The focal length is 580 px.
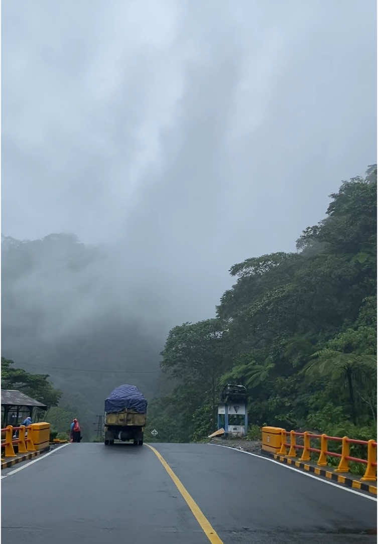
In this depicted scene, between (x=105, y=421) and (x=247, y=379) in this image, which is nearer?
(x=105, y=421)

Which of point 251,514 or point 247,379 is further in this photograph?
point 247,379

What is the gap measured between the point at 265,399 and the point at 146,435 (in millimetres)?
28386

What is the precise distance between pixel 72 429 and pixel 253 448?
1197cm

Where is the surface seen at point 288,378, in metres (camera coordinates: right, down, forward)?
(6.84, 7.34, 39.91)

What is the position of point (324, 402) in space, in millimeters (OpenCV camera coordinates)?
(7364, 7105, 31500)

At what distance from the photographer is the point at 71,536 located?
695 centimetres

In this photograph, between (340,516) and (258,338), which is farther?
(258,338)

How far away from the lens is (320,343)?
125ft

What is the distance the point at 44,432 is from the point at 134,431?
15.4 feet

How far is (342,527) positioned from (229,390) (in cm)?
3027

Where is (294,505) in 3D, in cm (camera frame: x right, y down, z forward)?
(175, 386, 961)

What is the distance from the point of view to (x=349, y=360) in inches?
981

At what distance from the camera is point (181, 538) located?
694 cm

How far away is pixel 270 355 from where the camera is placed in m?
43.7

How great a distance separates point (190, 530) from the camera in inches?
289

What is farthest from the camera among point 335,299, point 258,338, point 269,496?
point 258,338

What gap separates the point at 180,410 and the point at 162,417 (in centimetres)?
785

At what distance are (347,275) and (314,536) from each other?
108 ft

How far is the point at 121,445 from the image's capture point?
2583cm

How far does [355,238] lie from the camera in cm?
4078

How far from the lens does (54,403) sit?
57.4 metres

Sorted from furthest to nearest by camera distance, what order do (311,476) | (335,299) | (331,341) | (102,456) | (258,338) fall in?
1. (258,338)
2. (335,299)
3. (331,341)
4. (102,456)
5. (311,476)
